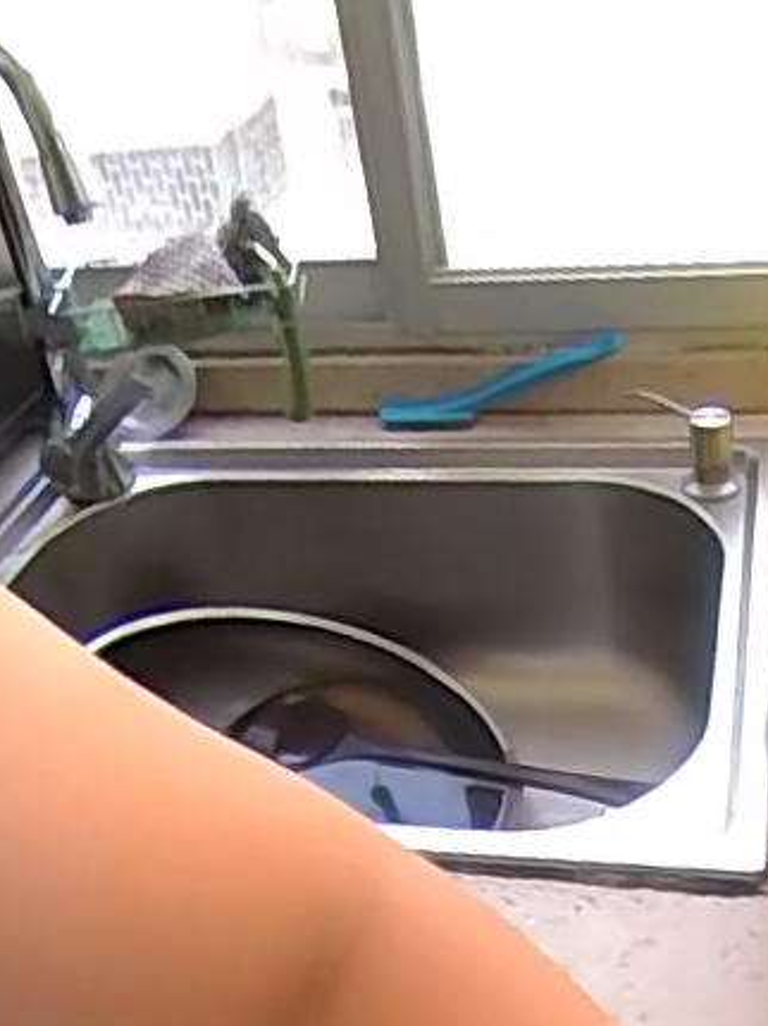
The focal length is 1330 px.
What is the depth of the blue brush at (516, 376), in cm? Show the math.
Edges: (380, 424), (621, 348)
Real size across the view ≈ 20.3 cm
Size in the image = √((621 - 380)² + (424 - 348)²) = 253 px
Distance = focal length × real size / size in the image = 1330 × 20.3 / 253 = 106.7 cm
